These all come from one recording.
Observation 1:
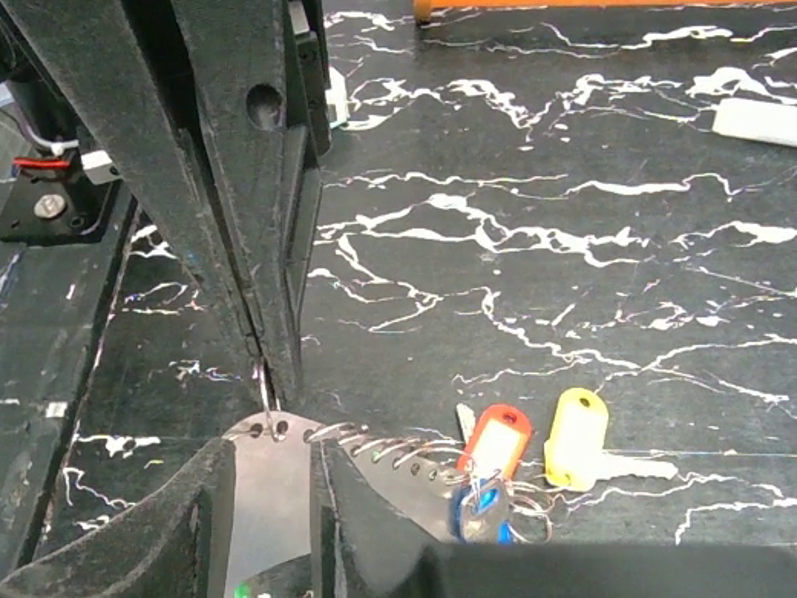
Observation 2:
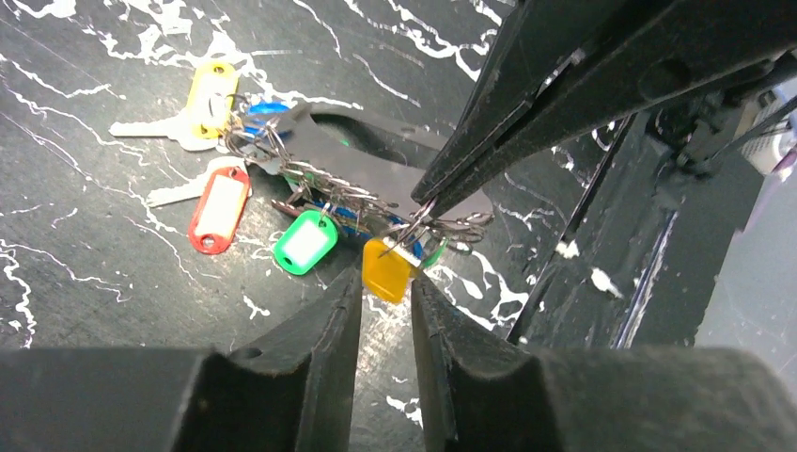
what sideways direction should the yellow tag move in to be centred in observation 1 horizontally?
Left.

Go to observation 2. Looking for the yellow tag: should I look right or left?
Left.

